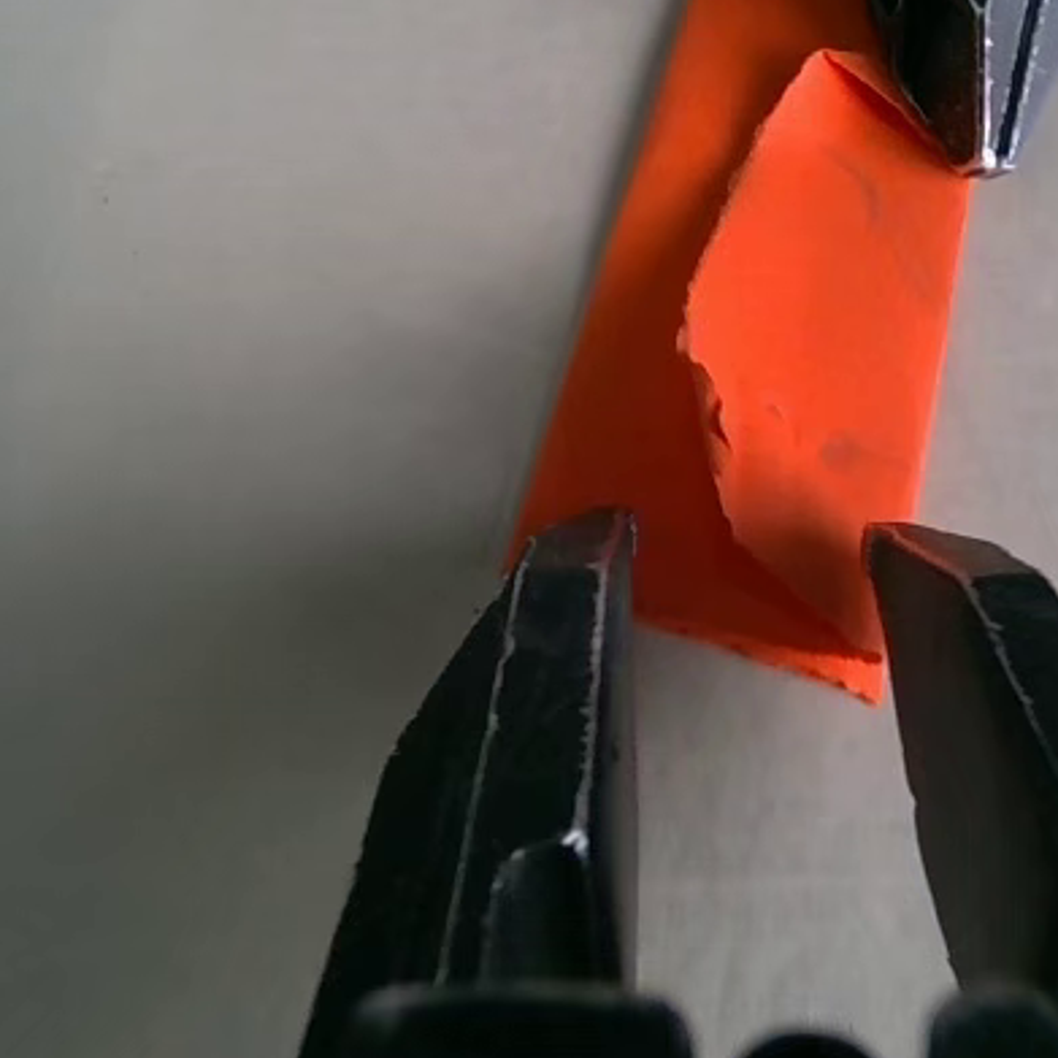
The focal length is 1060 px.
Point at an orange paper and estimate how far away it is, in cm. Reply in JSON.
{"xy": [745, 401], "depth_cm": 11.5}
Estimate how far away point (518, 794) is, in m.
0.061
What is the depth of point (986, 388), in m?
0.133
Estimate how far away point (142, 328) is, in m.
0.108
